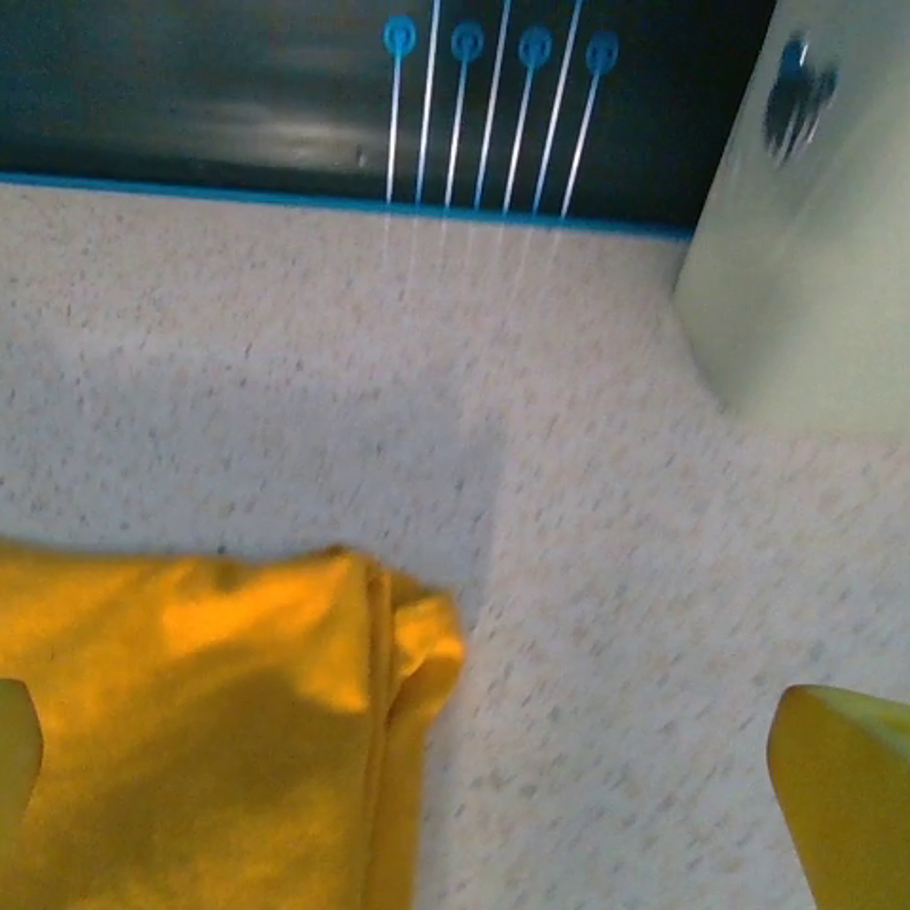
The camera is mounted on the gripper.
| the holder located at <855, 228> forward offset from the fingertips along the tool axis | 19.8 cm. |
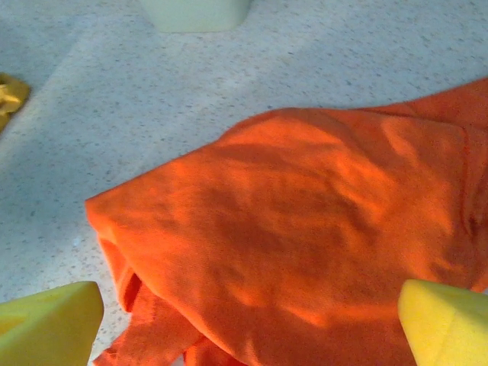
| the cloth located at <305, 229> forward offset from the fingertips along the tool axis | 8.7 cm. |
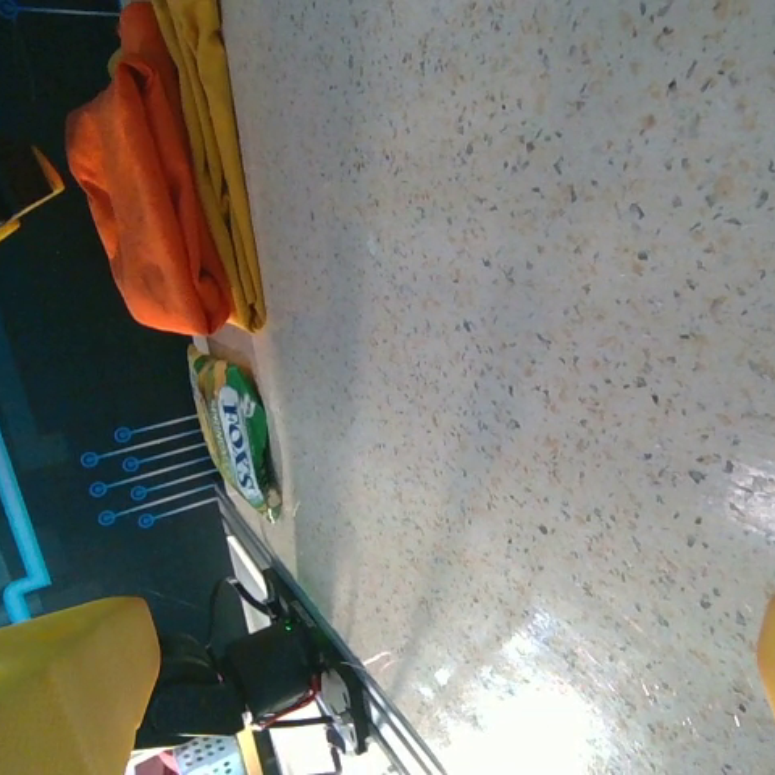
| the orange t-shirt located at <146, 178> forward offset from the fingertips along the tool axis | 31.6 cm. |
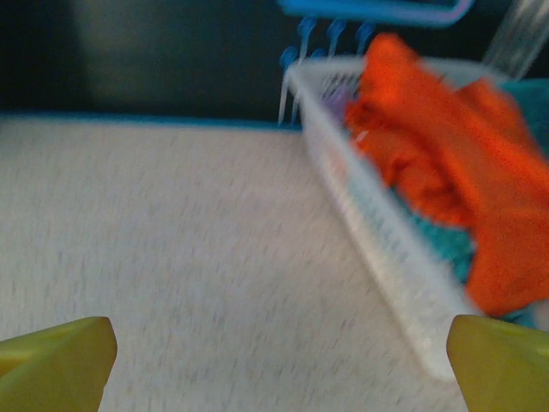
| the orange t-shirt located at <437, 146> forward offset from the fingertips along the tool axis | 18.4 cm. |
